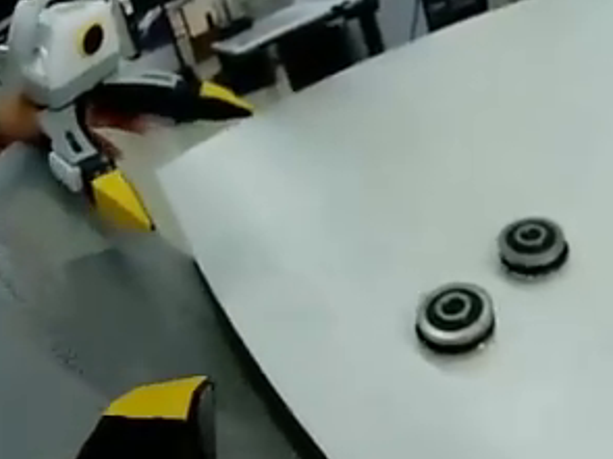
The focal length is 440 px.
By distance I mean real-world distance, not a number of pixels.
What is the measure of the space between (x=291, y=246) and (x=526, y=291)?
0.610ft

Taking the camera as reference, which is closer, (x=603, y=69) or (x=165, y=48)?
(x=603, y=69)

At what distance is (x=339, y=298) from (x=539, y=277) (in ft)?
0.415

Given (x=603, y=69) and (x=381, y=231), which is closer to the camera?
(x=381, y=231)

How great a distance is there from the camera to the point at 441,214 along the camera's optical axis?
31.5cm

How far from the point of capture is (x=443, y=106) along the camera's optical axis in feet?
1.543

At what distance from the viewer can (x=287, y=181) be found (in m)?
0.447

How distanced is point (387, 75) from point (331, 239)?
1.275 ft

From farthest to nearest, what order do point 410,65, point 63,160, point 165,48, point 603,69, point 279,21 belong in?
point 165,48
point 279,21
point 410,65
point 603,69
point 63,160

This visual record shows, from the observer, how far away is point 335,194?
39.5cm

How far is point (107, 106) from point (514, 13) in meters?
0.815

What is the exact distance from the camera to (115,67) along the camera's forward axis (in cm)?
30.9

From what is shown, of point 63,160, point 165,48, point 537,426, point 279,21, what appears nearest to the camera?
point 537,426

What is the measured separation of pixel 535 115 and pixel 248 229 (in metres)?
0.302

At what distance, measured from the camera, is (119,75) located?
0.311 meters

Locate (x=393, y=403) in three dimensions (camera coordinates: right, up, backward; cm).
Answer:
(3.9, -9.0, -20.9)

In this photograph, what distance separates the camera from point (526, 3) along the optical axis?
0.818 m

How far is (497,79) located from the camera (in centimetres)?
48.5

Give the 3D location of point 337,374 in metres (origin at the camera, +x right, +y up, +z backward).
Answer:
(0.014, -0.081, -0.237)

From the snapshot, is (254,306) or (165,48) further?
(165,48)

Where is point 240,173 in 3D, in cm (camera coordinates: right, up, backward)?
(-7.9, 6.3, -51.0)

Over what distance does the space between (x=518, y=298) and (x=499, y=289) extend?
0.014 meters

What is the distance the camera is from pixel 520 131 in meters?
0.369
